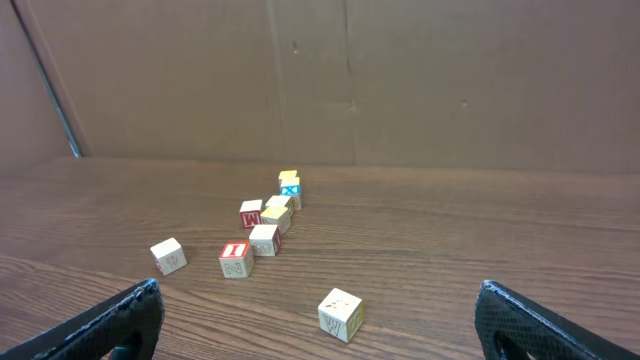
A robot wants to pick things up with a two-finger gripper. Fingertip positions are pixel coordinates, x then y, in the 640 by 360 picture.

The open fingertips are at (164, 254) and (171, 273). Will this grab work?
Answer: Yes

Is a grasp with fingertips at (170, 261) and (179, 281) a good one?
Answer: No

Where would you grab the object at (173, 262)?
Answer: [[149, 272], [190, 252]]

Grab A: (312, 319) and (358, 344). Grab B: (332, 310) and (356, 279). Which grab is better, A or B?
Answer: A

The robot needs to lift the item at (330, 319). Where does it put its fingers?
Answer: [[315, 351], [360, 295]]

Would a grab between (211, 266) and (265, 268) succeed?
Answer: Yes

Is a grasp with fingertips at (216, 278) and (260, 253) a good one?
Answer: No

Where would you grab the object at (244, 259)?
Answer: [[214, 264], [265, 267]]

